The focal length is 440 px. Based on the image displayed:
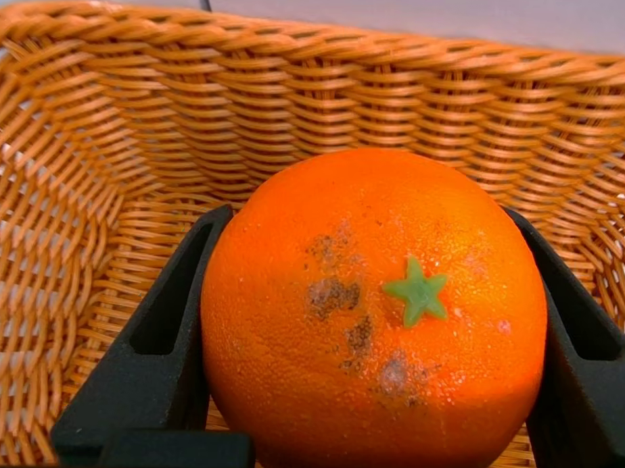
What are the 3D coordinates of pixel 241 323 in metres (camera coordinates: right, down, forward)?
(-0.012, 0.015, 0.074)

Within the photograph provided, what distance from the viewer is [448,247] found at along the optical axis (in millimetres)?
72

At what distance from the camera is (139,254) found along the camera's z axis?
205 millimetres

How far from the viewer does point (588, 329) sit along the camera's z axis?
8.3 cm

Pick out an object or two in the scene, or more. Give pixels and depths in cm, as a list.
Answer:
- orange wicker basket (51,197): 17.8 cm

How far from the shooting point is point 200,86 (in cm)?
16.7

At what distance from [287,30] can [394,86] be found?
0.042 metres

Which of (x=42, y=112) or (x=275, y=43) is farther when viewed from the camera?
(x=42, y=112)

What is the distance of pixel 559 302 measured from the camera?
0.293 ft

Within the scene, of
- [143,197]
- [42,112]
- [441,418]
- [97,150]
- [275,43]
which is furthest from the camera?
[143,197]

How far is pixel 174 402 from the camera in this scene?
69mm

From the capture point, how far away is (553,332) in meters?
0.081

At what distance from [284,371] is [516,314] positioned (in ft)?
0.131

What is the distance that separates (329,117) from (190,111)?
56 millimetres

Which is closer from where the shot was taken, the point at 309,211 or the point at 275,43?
the point at 309,211

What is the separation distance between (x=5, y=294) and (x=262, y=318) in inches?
5.39

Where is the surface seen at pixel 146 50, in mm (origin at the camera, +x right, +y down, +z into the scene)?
(-60, -66, 158)

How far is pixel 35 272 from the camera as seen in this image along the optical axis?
17.3 centimetres
